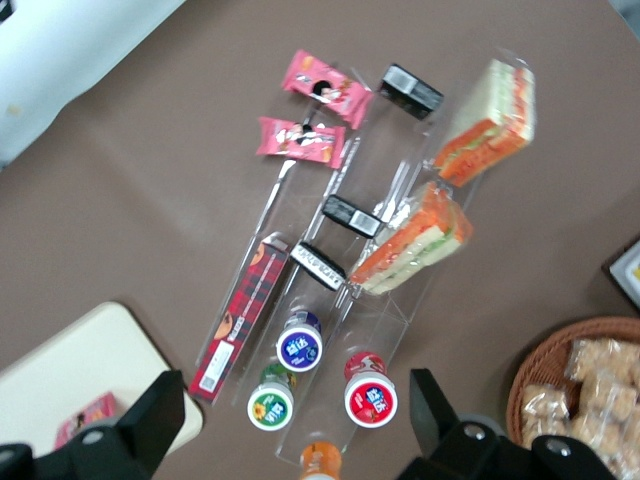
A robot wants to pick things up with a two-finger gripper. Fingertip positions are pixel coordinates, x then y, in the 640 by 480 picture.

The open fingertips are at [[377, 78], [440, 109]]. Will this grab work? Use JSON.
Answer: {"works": false, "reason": "blocked"}

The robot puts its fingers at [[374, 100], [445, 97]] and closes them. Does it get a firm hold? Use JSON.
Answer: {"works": false, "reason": "blocked"}

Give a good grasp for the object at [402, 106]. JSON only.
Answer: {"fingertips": [[392, 116], [419, 71]]}

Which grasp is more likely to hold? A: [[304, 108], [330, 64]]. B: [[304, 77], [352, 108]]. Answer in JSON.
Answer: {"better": "A", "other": "too_narrow"}

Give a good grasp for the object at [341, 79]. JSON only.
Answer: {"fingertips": [[313, 117], [343, 68]]}

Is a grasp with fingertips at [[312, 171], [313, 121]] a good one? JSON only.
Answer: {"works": true}

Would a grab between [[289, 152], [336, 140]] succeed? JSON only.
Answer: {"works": false, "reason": "too_narrow"}

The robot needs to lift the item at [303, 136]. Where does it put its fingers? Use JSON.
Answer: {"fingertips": [[298, 168], [303, 120]]}

